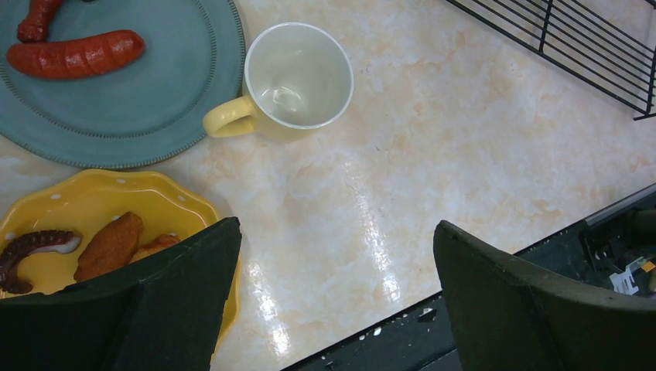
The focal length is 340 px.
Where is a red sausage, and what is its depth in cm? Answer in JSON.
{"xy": [92, 56], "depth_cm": 26.3}
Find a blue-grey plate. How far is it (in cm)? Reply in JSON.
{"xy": [114, 120], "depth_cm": 28.5}
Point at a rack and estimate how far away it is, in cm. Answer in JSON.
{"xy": [556, 27], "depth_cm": 45.8}
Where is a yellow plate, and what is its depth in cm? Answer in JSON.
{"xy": [78, 205], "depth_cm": 27.3}
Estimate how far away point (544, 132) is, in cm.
44.6
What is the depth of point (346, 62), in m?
0.26
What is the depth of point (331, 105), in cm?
27.1
